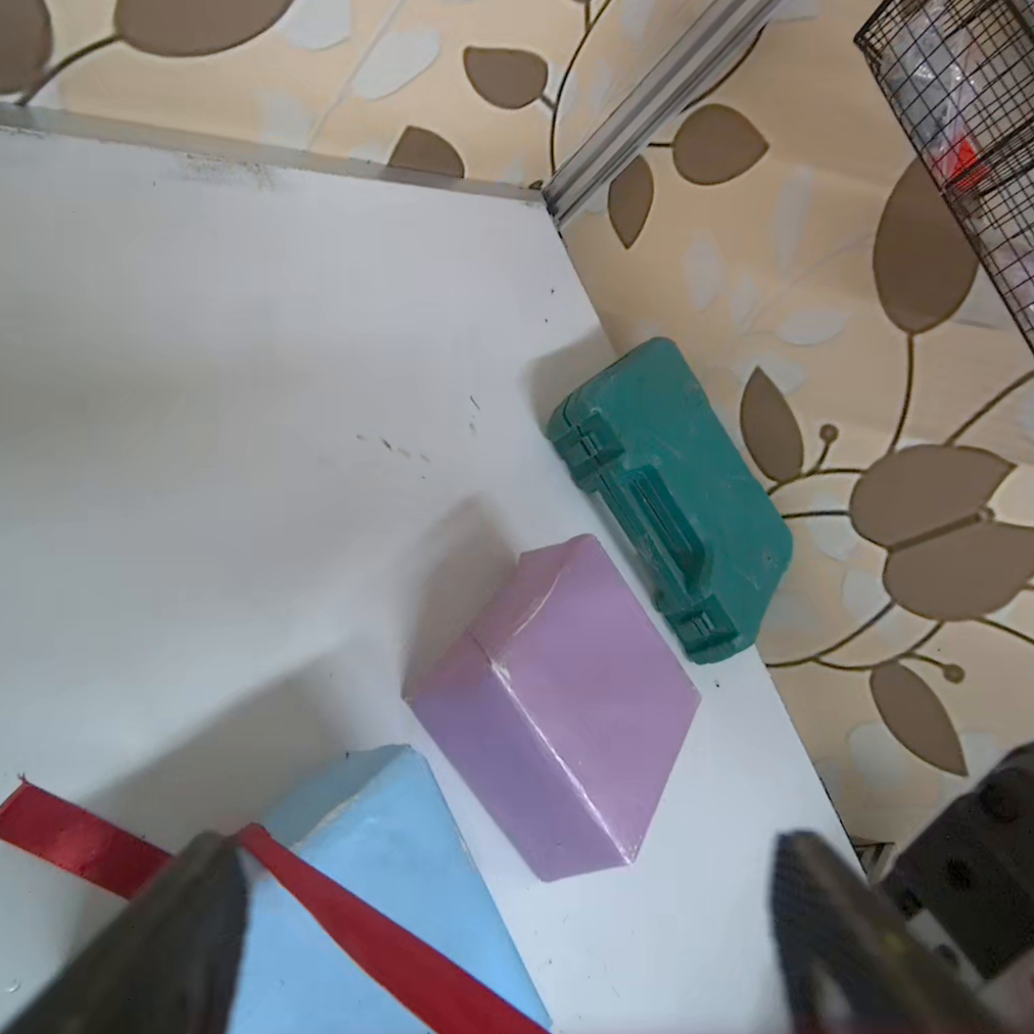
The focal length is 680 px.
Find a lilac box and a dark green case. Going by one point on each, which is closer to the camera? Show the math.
Lilac box: pixel (557, 700), depth ≈ 36.9 cm
Dark green case: pixel (639, 436), depth ≈ 56.6 cm
Compare the depths: 36.9 < 56.6
Answer: lilac box
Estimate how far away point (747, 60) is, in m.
0.65
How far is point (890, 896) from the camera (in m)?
0.19
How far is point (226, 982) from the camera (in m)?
0.09
